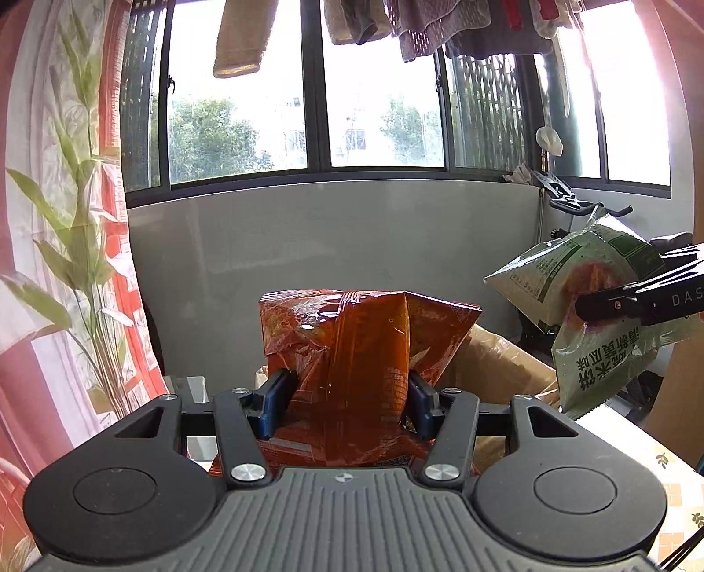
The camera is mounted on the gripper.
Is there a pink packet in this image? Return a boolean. false
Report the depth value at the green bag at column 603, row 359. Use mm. 159
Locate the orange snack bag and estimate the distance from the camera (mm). column 352, row 352, 126 mm
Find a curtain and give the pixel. column 66, row 219
